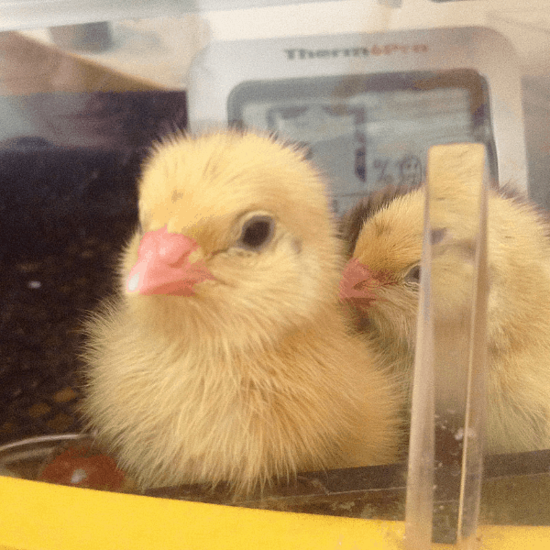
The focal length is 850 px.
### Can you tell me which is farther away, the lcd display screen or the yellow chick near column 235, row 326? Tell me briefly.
The lcd display screen.

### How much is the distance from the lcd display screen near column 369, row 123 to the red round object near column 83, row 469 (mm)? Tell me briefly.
It's about 77 millimetres.

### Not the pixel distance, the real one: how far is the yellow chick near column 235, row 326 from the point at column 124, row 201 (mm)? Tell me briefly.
It's about 32 millimetres.

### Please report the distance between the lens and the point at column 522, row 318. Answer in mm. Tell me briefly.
The depth is 143 millimetres.

